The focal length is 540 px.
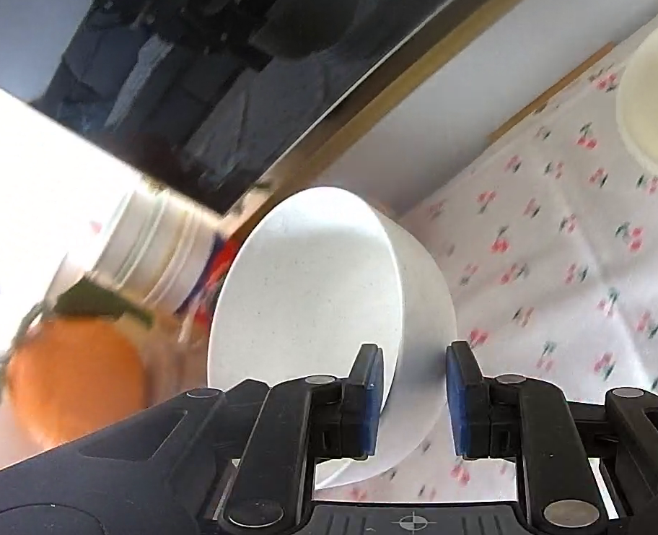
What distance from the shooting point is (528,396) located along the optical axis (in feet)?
0.28

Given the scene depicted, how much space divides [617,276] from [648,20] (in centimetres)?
17.2

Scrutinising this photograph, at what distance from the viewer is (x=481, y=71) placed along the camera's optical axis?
30.8cm

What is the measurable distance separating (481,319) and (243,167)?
164mm

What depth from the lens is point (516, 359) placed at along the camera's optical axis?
0.27 metres

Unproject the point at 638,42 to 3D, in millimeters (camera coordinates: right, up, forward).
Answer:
(189, 140, 274)

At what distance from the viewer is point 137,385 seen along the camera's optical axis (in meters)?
0.34

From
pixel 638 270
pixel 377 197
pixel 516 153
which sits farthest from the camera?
pixel 377 197

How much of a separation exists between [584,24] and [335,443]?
296 millimetres

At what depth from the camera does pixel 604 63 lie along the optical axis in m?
0.29

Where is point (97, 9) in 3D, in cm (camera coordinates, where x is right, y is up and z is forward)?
(-12.5, 12.8, 23.9)

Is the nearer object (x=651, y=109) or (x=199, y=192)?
(x=651, y=109)

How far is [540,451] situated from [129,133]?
0.940 feet

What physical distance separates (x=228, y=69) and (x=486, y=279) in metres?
0.19

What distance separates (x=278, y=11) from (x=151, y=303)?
227mm

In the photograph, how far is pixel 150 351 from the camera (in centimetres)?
37.4

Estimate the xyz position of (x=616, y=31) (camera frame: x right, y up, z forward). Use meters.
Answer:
(0.175, 0.146, 0.276)

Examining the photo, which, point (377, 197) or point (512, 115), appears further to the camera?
point (377, 197)

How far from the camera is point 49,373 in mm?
299

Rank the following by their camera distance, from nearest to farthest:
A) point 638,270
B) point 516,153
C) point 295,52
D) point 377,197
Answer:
point 638,270 < point 295,52 < point 516,153 < point 377,197

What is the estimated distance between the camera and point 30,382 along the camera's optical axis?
0.29 metres

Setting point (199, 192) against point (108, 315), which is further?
point (108, 315)

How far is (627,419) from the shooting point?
0.07 metres
